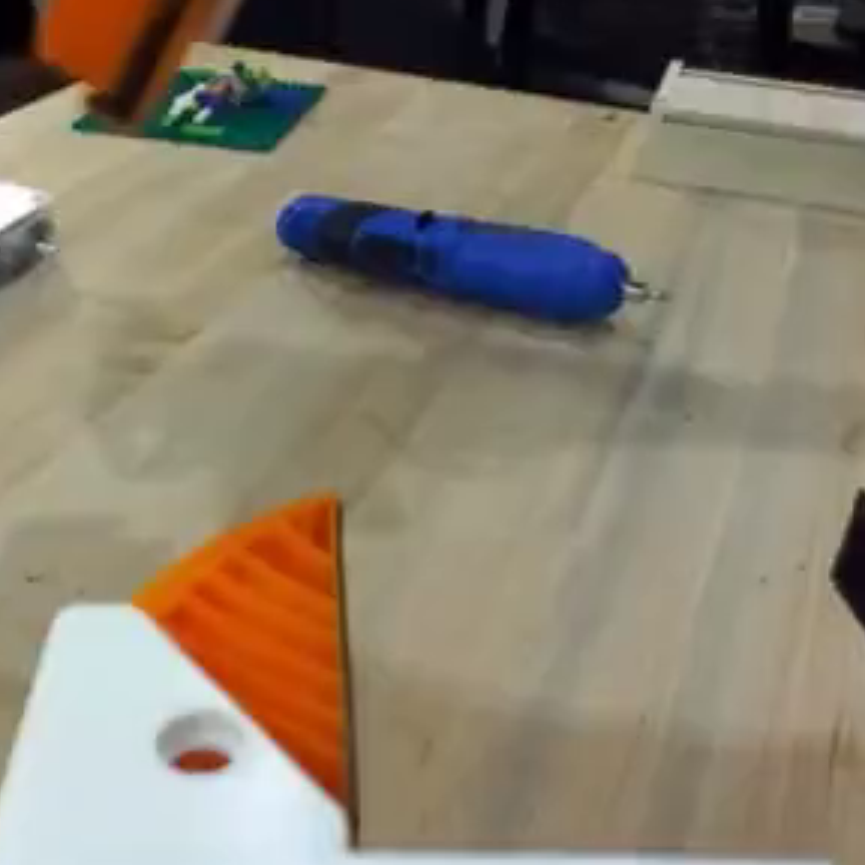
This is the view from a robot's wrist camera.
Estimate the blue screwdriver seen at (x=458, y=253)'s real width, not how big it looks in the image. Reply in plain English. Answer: The estimated width of the blue screwdriver seen at (x=458, y=253) is 4.6 cm.
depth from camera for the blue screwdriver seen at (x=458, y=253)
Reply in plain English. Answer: In this image, the depth of the blue screwdriver seen at (x=458, y=253) is roughly 59.8 cm.
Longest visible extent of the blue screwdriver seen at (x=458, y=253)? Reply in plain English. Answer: The longest measurement of the blue screwdriver seen at (x=458, y=253) is around 20.7 cm.
